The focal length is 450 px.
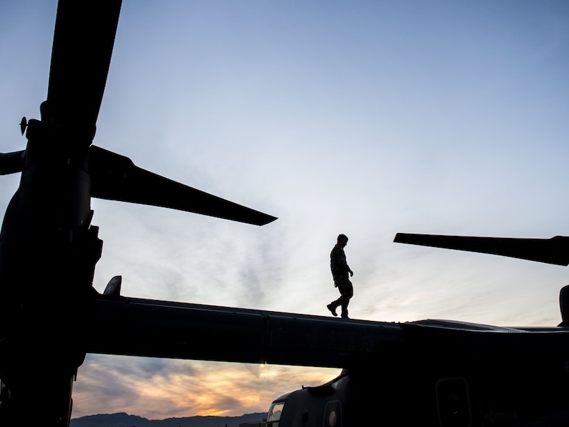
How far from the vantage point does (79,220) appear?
19.1 ft

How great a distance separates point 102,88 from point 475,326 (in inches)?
282

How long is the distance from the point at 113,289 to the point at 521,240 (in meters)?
8.25

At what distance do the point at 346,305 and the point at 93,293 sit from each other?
19.5ft

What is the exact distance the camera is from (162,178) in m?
7.86

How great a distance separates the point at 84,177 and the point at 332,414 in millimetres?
6405

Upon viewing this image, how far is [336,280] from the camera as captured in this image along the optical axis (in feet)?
34.4

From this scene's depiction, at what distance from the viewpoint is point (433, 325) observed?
27.0 ft

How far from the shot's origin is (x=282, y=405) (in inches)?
486

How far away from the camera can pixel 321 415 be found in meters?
9.28

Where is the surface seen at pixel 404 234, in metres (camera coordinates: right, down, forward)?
(2.60, 0.46, 9.60)

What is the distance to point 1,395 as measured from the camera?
18.6 ft

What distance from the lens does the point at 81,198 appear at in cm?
599

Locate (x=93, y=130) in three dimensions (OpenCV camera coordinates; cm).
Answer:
(-250, -109, 597)

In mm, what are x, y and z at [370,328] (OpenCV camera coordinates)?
(1511, 2021, 7795)

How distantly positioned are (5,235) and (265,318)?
3710 mm

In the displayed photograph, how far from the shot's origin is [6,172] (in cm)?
704
